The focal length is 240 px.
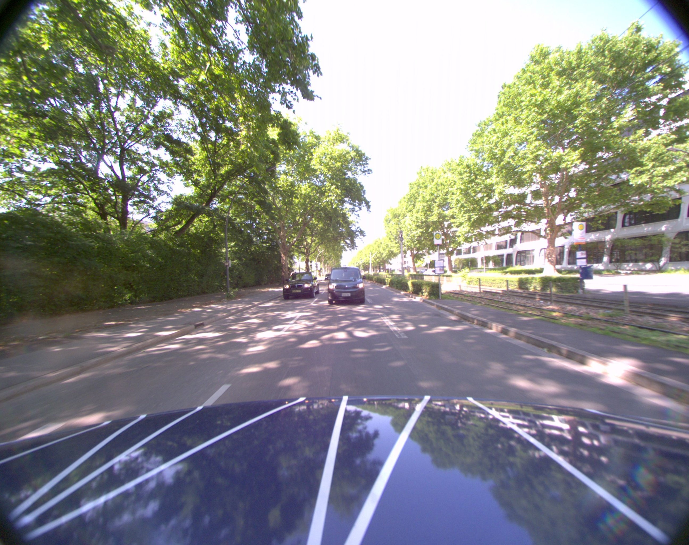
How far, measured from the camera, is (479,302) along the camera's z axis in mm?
11471

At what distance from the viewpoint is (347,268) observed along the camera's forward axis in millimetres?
13683

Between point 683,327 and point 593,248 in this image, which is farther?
point 593,248

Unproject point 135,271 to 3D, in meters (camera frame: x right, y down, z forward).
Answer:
(-10.87, -0.18, 12.49)

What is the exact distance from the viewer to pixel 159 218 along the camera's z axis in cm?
1563

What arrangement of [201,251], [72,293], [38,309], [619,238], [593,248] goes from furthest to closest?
[593,248]
[619,238]
[201,251]
[72,293]
[38,309]

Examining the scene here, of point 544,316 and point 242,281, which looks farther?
point 242,281

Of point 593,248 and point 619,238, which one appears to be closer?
point 619,238

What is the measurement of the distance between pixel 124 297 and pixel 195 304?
3.13 metres

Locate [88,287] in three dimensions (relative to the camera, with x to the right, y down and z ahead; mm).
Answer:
(-10498, 508, 9873)

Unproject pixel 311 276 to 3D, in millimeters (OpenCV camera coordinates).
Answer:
(-2396, 109, 16656)

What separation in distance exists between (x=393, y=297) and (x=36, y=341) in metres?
14.0

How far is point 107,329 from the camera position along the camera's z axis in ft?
24.9

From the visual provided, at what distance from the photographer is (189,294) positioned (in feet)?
54.1

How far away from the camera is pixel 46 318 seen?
8715 mm

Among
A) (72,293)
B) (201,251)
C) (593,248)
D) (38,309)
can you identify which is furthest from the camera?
(593,248)

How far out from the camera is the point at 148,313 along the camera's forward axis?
420 inches

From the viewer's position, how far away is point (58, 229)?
9096mm

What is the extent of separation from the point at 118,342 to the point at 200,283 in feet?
41.3

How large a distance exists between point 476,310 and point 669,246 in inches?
1121

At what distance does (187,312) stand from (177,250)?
18.2 ft

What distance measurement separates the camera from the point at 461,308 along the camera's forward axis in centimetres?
950

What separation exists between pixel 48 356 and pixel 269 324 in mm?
4860
